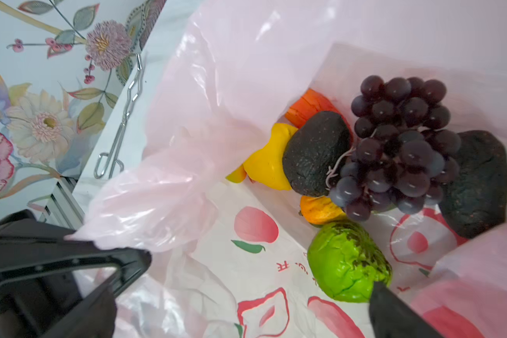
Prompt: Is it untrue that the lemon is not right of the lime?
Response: No

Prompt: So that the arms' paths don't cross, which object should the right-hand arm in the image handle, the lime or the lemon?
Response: The lime

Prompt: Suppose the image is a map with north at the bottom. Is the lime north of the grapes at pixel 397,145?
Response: Yes

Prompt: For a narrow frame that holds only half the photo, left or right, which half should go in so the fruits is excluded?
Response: Left

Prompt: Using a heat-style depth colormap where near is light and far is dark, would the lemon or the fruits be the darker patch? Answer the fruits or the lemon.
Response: The lemon

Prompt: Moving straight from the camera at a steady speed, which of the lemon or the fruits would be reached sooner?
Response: The fruits

